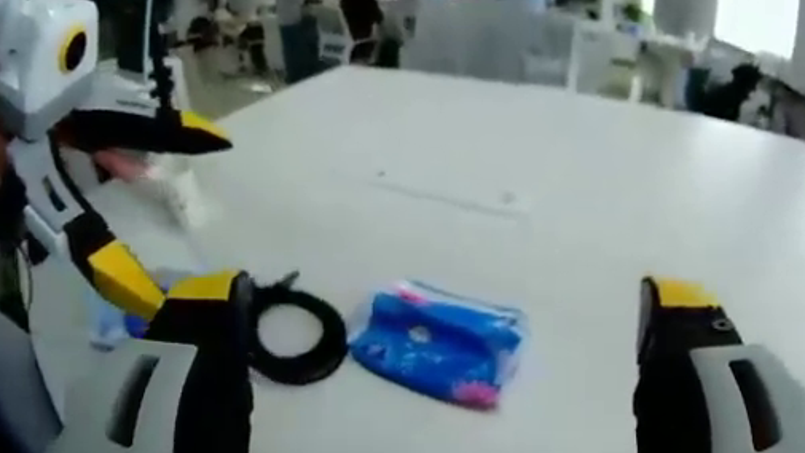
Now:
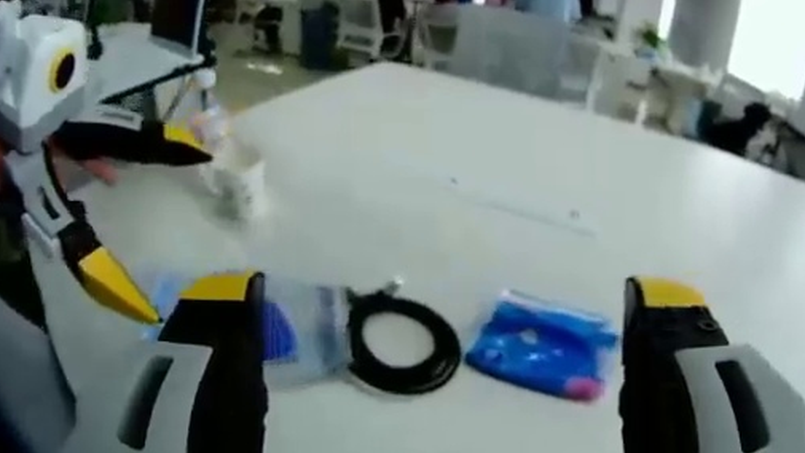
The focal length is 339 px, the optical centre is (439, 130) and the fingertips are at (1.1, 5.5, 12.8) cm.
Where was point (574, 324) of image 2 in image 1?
[473, 321]
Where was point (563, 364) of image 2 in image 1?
[452, 365]
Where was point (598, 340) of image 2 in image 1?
[501, 339]
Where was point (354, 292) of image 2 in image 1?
[256, 284]
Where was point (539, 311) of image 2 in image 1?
[429, 306]
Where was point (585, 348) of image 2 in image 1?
[484, 348]
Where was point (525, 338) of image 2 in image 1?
[414, 336]
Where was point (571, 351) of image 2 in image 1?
[467, 351]
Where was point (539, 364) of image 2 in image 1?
[424, 363]
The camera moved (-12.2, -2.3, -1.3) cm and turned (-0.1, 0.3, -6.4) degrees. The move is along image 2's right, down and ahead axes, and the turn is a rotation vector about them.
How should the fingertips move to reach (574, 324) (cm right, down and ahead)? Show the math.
Same point in image 1: (473, 321)
Lens distortion: too large to triangulate
Estimated depth ≈ 26.8 cm
Right of the camera ≈ 13.0 cm
Down from the camera ≈ 18.7 cm
Offset = (right, down, depth) - fingertips = (13.0, 18.7, 26.8) - (1.1, 5.5, 12.8) = (11.9, 13.2, 14.0) cm
Between the fingers? no
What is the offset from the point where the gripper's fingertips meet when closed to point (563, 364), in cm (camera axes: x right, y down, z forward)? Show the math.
Same point in image 1: (452, 365)
Lens distortion: too large to triangulate
Estimated depth ≈ 23.8 cm
Right of the camera ≈ 11.3 cm
Down from the camera ≈ 21.3 cm
Offset = (right, down, depth) - fingertips = (11.3, 21.3, 23.8) - (1.1, 5.5, 12.8) = (10.2, 15.8, 11.0) cm
Between the fingers? no
